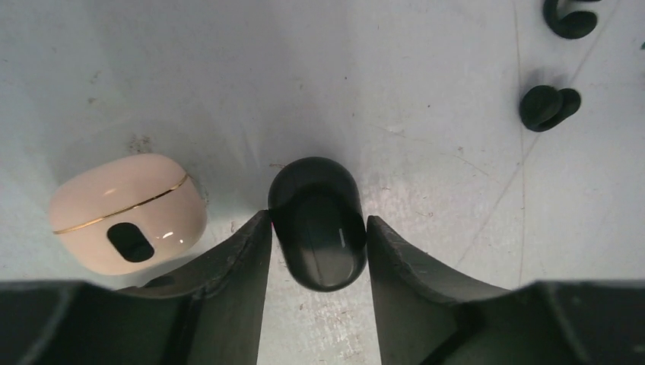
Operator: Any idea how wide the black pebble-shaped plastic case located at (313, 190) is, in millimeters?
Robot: 37mm, roughly.
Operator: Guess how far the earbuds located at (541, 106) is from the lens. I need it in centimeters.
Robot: Around 15.0cm.
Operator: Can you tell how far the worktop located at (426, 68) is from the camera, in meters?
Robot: Close to 0.142m.
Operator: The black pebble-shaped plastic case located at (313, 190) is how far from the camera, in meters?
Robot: 0.129m from the camera.
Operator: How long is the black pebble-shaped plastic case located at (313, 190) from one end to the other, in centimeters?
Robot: 6.0cm or so.
